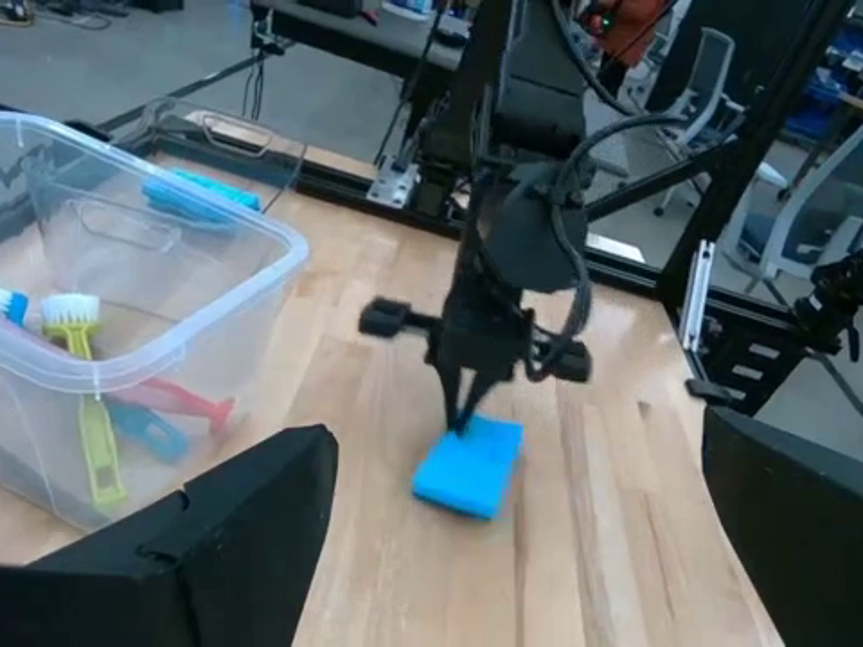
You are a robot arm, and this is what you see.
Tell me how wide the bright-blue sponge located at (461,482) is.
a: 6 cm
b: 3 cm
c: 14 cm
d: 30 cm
a
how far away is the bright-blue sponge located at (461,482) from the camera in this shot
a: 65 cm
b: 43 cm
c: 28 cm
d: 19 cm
b
